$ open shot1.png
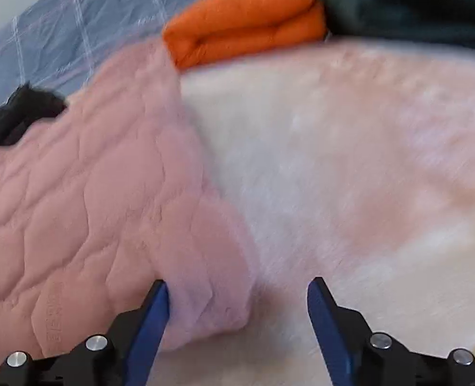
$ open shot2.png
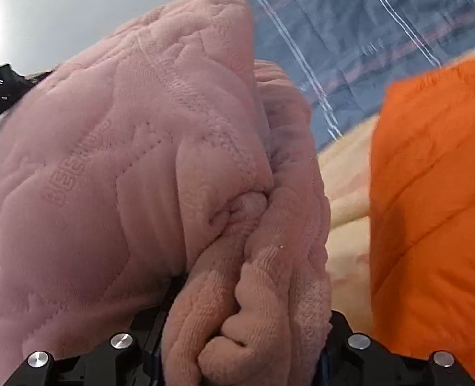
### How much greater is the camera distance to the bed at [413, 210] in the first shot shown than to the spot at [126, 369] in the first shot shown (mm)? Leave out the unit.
72

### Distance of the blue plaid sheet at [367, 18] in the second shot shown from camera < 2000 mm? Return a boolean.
True

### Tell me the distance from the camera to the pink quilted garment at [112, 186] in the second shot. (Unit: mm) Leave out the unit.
88

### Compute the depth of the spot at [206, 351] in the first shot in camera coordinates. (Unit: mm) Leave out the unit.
119

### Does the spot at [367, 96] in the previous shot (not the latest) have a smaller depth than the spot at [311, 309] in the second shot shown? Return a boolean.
False

